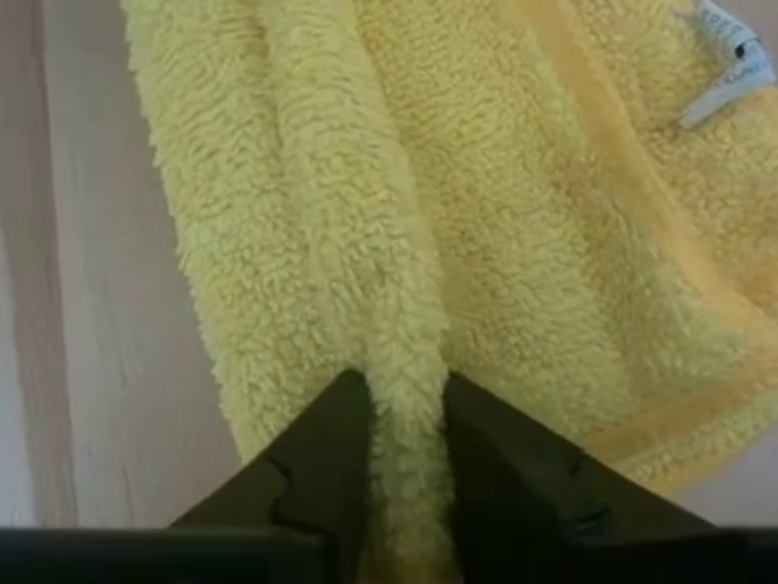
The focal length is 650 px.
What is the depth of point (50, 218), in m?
0.130
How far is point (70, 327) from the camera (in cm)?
12.3
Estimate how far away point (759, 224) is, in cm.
10.9
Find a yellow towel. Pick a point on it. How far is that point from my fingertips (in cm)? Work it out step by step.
Where the fingertips would meet: pixel (401, 395), depth ≈ 10.9 cm
Yellow towel: pixel (495, 224), depth ≈ 11.6 cm
Ahead = object depth - fingertip depth = 11.6 - 10.9 = 0.7 cm
Right of the fingertips ≈ 1.8 cm
Down from the fingertips ≈ -3.0 cm
Straight-line distance = sqrt(ahead^2 + right^2 + down^2) = sqrt(0.7^2 + 1.8^2 + (-3.0)^2) = 3.6 cm
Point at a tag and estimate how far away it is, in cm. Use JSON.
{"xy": [747, 70], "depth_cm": 11.2}
